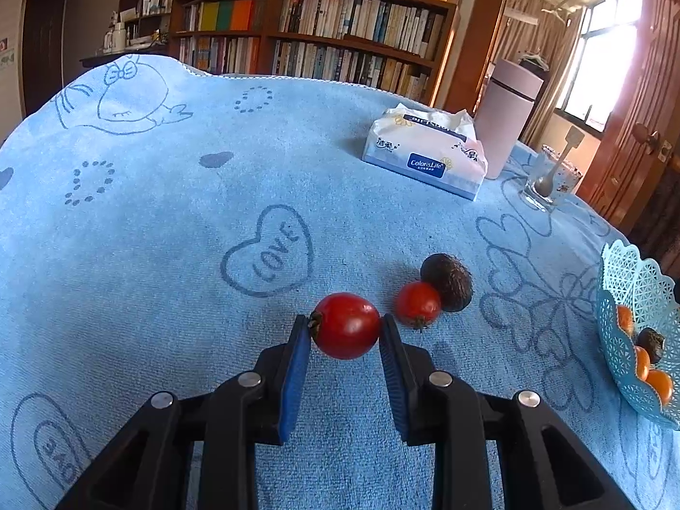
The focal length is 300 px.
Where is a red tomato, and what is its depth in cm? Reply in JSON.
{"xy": [346, 326], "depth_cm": 11.1}
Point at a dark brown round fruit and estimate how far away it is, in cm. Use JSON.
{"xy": [447, 282], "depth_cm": 16.1}
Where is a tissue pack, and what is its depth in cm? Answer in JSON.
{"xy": [424, 151], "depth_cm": 27.2}
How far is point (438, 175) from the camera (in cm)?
27.9
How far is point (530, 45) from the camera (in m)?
3.168
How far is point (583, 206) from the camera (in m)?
0.377
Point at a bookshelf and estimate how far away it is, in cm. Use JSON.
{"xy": [314, 36], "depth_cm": 105.5}
